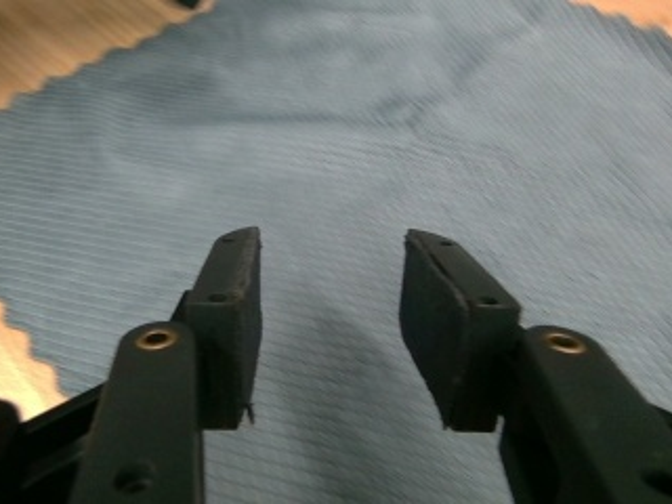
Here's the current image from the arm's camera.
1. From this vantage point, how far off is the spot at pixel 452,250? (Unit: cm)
About 8.7 cm
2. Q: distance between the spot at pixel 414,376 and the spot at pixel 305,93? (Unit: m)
About 0.112 m
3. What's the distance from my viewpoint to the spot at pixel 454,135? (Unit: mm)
About 166 mm
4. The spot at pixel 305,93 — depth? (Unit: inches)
About 6.8 in
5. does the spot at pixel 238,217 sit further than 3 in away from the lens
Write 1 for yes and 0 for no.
1
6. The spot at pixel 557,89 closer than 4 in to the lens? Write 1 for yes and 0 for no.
0
